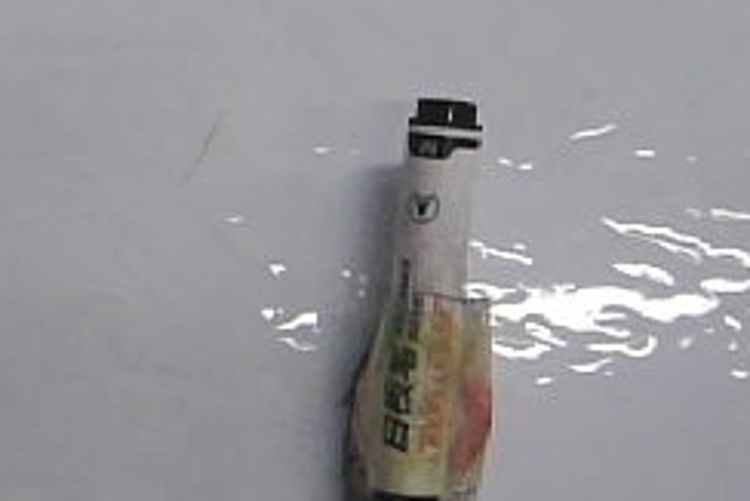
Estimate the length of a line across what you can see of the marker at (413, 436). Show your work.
Actual size ≈ 1.5 cm
Edges: (375, 433), (448, 439)
Size in the image = √((448 - 375)² + (439 - 433)²) = 73 px
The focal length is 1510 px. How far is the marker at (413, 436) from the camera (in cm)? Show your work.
Depth = focal length · actual size / size in the image = 1510 · 1.5 / 73 = 31.0 cm
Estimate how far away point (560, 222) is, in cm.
33.2
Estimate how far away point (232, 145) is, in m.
0.325
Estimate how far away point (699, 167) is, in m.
0.336
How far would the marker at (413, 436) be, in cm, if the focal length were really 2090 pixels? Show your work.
Depth = focal length · actual size / size in the image = 2090 · 1.5 / 73 = 42.9 cm
